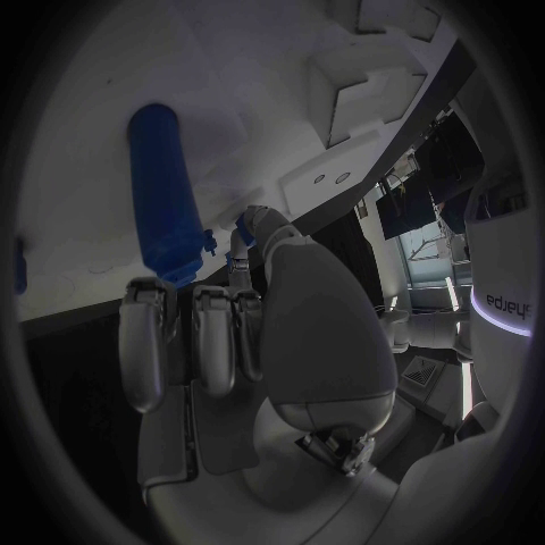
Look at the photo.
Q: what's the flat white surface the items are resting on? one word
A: table
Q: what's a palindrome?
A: A palindrome is a word or phrase that reads the same forwards and backwards, like "level".
Q: Which object lies further away from the lens, the spot at 275,186 or the spot at 310,226? Answer in a sentence.
A: The spot at 310,226 is further away.
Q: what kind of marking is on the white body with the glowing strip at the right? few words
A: dark printed lettering, upside down
Q: what depth is the spot at 388,235 at
Tell me briefly.
A: Around 46.7 inches.
Q: Need depth of the larger blue cylinder near 165,192 from the camera. Answer in a sentence.
A: Its depth is about 1.1 inches.
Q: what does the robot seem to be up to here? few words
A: reaching toward items on a table
Q: need distance the spot at 251,164 to the larger blue cylinder near 165,192
Answer in a sentence.
A: I'd say 3.3 inches.
